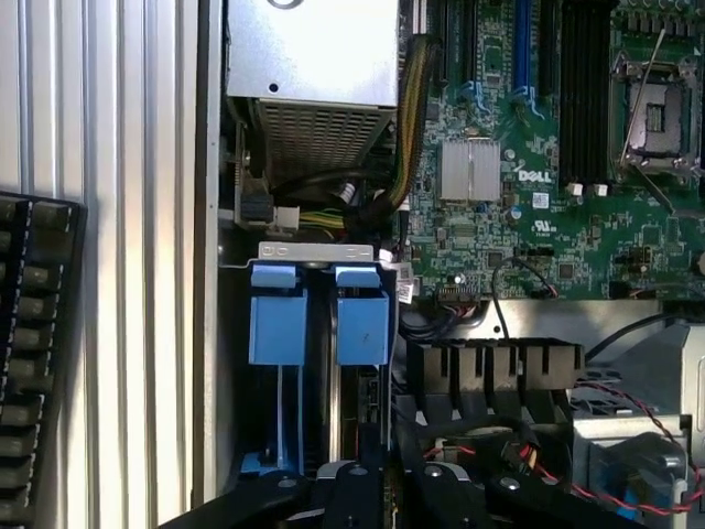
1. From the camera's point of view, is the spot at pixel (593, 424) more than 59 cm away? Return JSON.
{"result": false}
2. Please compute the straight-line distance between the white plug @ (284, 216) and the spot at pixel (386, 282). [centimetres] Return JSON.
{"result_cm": 7.0}
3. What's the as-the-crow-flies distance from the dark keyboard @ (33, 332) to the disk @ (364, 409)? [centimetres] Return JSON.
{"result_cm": 21.9}
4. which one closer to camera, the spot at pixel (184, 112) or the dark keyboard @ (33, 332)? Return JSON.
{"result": "dark keyboard @ (33, 332)"}
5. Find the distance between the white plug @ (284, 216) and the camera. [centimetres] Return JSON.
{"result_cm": 21.4}
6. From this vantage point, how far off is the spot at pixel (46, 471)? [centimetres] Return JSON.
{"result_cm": 29.1}
